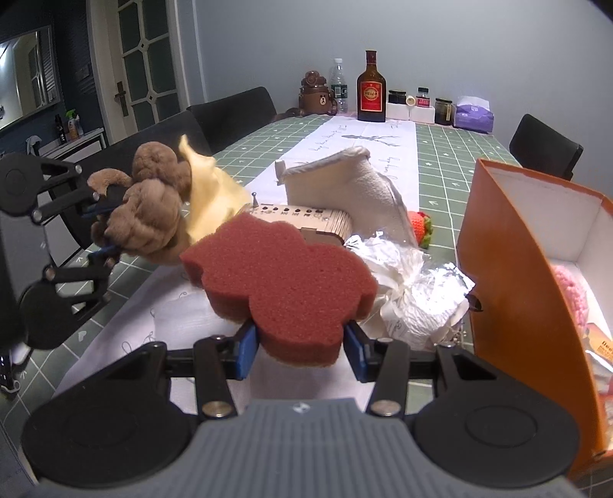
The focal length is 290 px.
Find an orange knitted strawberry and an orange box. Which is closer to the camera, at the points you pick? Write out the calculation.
Orange knitted strawberry: pixel (420, 220), depth ≈ 30.8 cm
Orange box: pixel (528, 236), depth ≈ 14.2 cm
Compare the depths: 14.2 < 30.8
Closer to the camera: orange box
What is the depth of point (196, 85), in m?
1.14
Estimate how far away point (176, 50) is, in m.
1.02
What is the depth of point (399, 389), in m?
0.06
